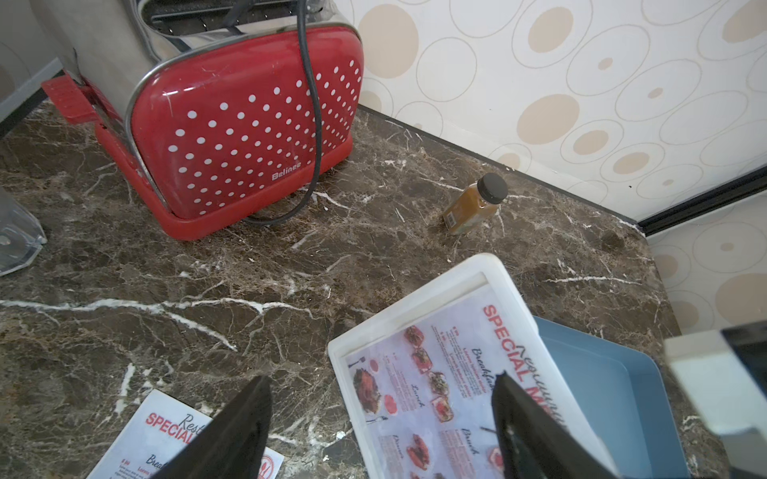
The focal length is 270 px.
gap between jaw tips and the menu seen at 441,385?
(a) 2.4 inches (b) 10.8 inches (c) 5.1 inches
c
